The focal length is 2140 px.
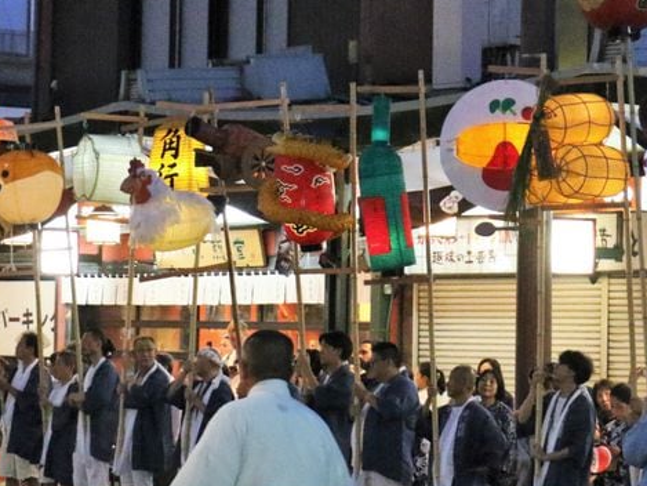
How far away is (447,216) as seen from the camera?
23.7 m

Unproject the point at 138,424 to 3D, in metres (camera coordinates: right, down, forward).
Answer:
(-1.73, 1.71, 20.27)

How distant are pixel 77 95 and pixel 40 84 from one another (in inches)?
30.9

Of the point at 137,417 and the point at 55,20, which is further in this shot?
the point at 55,20

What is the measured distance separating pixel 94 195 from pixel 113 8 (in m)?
10.6

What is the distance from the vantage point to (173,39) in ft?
97.6

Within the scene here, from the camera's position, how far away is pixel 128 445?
20.2 meters

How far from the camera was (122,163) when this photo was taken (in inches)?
795

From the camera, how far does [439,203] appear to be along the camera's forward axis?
23149mm

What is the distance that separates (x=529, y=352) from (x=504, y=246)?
18.9 ft

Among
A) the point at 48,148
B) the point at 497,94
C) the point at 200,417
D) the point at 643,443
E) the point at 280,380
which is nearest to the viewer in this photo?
the point at 280,380

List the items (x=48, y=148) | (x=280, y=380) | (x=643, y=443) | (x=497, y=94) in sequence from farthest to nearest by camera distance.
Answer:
(x=48, y=148) → (x=497, y=94) → (x=643, y=443) → (x=280, y=380)

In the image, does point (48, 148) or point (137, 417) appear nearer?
point (137, 417)

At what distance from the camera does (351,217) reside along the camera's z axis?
1829cm

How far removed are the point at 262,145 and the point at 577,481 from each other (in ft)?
13.0

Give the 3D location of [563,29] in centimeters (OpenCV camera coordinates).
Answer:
(276, -245, 2461)

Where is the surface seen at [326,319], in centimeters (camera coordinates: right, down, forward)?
(3, 91, 2555)

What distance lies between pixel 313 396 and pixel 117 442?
3128 millimetres

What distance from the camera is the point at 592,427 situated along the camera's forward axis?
16426 mm

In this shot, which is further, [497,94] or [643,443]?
[497,94]

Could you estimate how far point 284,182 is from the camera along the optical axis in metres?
17.8

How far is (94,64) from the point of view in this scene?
30.7 metres

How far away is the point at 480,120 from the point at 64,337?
1289 cm
